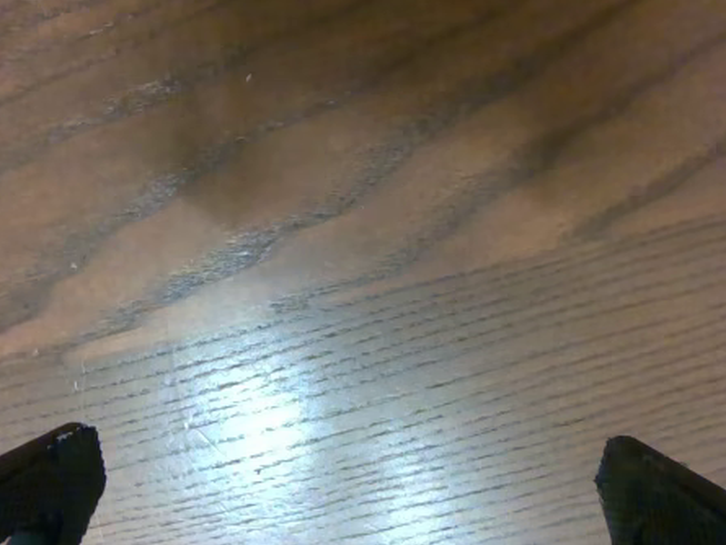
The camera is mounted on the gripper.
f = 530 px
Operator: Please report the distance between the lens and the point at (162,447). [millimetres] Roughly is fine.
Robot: Approx. 159 millimetres
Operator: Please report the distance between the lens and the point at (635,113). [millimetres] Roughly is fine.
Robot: Approx. 130 millimetres
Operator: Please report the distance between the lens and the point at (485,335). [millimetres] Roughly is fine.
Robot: Approx. 147 millimetres
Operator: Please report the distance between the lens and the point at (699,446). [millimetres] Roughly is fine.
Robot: Approx. 156 millimetres
